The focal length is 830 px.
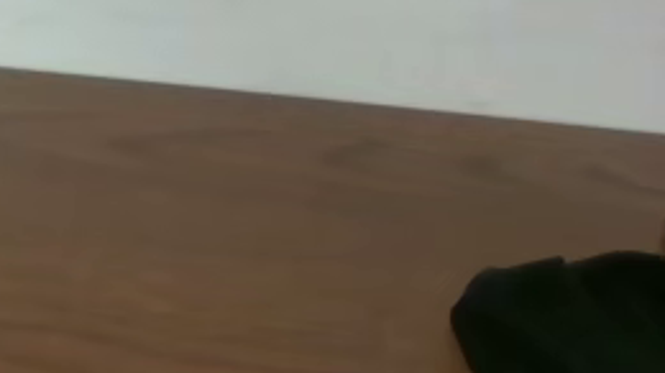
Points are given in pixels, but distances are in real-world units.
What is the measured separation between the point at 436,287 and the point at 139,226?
15.7 cm

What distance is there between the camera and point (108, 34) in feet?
1.929

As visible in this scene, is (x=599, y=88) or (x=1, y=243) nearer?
(x=1, y=243)

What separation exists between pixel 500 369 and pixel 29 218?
0.822 ft

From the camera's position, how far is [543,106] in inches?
23.89

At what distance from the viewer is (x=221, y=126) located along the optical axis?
558 millimetres

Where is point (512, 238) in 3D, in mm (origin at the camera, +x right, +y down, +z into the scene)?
(95, 29, 475)

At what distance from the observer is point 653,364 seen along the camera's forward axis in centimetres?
36.5

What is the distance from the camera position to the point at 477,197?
512 mm

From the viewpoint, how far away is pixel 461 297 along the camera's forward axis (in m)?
0.398

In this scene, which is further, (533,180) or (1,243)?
(533,180)

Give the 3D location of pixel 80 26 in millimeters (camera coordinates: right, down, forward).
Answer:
(-184, -117, 585)

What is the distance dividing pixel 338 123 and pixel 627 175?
0.600 feet

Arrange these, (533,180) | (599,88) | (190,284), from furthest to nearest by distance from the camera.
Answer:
(599,88) → (533,180) → (190,284)

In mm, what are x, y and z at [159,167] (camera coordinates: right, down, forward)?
(-106, -12, 499)

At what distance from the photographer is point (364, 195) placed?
50.0 centimetres

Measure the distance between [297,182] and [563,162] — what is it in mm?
177

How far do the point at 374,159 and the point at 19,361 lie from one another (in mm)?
272

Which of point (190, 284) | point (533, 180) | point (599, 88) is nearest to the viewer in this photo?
point (190, 284)

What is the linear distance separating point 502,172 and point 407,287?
14.9 centimetres

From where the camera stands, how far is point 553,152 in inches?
22.58

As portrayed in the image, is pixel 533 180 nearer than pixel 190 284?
No

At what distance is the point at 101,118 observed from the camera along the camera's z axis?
1.804ft
